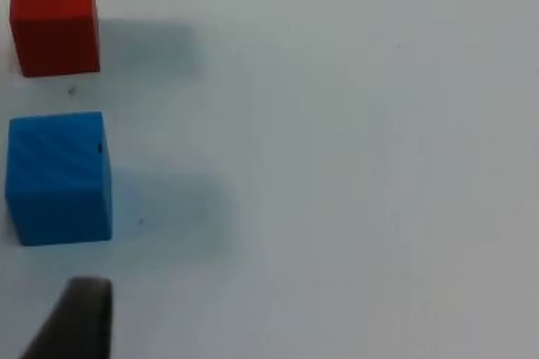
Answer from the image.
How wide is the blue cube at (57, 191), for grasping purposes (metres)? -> I'd estimate 0.051 metres.
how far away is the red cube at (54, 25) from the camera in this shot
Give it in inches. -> Its depth is about 19.5 inches.
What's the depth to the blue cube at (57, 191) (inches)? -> It's 16.1 inches away.
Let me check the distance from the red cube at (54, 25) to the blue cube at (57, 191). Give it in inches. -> ~4.9 inches
